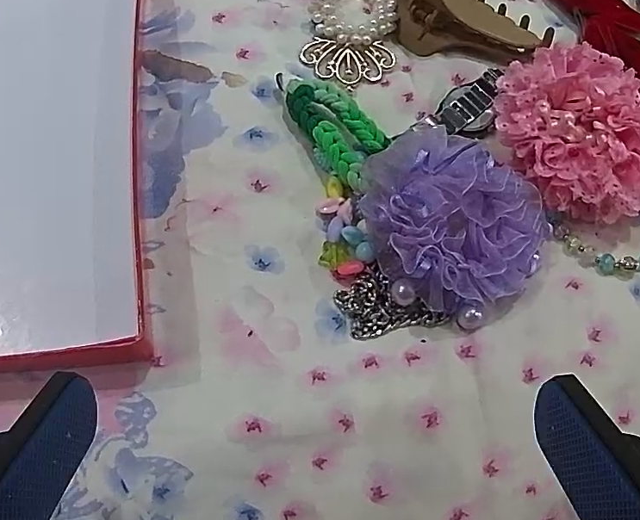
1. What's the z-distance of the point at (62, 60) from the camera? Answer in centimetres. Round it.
approximately 25 centimetres
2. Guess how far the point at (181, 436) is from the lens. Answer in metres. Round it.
approximately 0.19 metres
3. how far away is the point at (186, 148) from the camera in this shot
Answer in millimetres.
approximately 241 millimetres
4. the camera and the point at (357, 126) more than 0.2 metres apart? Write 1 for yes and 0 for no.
1
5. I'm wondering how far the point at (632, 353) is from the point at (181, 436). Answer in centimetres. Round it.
approximately 19 centimetres
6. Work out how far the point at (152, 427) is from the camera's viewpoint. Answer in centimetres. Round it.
approximately 19 centimetres
